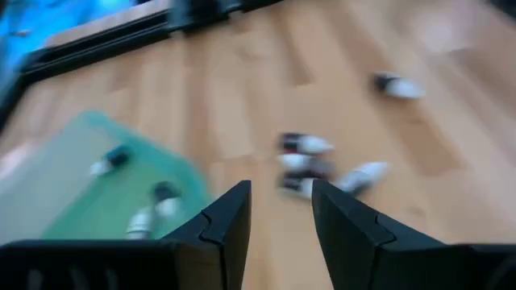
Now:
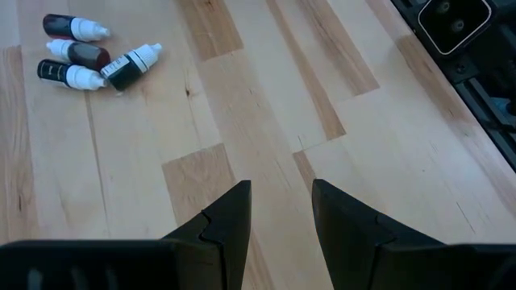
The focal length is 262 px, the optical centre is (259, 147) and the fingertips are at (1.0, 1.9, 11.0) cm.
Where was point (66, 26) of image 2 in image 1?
[296, 141]
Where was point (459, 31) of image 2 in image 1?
out of view
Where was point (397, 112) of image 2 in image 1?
out of view
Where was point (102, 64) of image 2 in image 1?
[334, 177]
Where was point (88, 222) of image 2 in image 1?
out of view
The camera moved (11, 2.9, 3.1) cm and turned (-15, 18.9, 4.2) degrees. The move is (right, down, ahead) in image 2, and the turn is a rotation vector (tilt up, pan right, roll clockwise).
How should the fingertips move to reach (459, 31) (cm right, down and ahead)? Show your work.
Match in image 1: out of view, so can't triangulate
Depth ≈ 18.7 cm
Right of the camera ≈ 14.4 cm
Down from the camera ≈ -8.4 cm
From the fingertips = (right, down, depth) - fingertips = (14.4, -8.4, 18.7) - (1.0, 1.9, 11.0) = (13.4, -10.3, 7.7) cm
If I closed now, would that point be between the fingertips? no
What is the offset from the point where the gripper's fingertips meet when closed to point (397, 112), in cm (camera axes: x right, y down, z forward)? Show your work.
Match in image 1: out of view, so can't triangulate
Depth ≈ 20.0 cm
Right of the camera = (x - centre x) × depth / focal length = (397 - 259) × 20.0 / 262 = 10.5 cm
Down from the camera = (y - centre y) × depth / focal length = (112 - 147) × 20.0 / 262 = -2.7 cm
From the fingertips = (right, down, depth) - fingertips = (10.5, -2.7, 20.0) - (1.0, 1.9, 11.0) = (9.5, -4.6, 9.0) cm
If I closed now, would that point be between the fingertips? no
